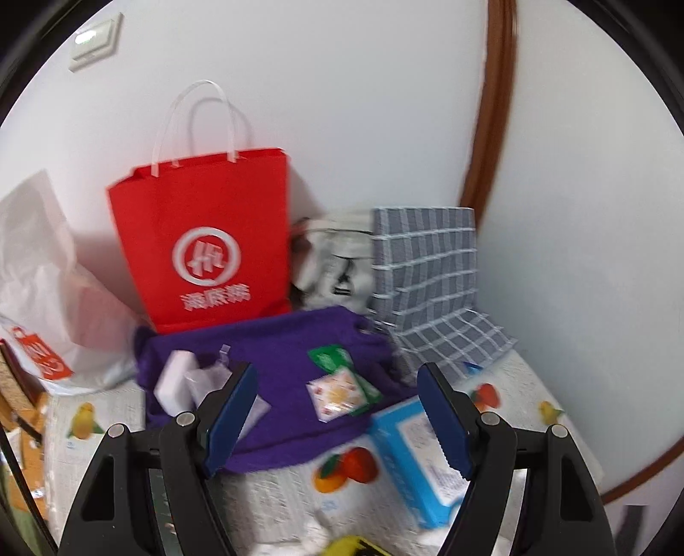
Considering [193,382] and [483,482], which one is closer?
[483,482]

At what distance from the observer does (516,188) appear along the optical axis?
0.481m

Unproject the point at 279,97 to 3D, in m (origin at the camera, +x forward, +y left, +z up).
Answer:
(0.314, 0.090, 0.309)

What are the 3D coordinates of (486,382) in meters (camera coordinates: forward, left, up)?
(0.387, -0.259, -0.148)

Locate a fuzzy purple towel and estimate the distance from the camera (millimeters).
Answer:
(274,355), 386 millimeters

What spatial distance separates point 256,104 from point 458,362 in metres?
0.518

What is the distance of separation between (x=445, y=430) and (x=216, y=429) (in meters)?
0.075

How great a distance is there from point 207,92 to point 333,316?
1.361 feet

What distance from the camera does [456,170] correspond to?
1.798 feet

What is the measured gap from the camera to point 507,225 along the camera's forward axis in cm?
53.4

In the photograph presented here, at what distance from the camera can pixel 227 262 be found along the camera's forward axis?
321mm

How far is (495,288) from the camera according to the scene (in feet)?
1.996

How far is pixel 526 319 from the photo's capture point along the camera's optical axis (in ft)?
1.745

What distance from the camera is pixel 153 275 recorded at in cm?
28.2

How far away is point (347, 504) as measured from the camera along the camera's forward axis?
23.4cm

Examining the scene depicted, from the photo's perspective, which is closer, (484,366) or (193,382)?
(193,382)

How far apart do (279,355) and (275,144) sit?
0.334 m

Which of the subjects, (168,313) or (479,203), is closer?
(168,313)
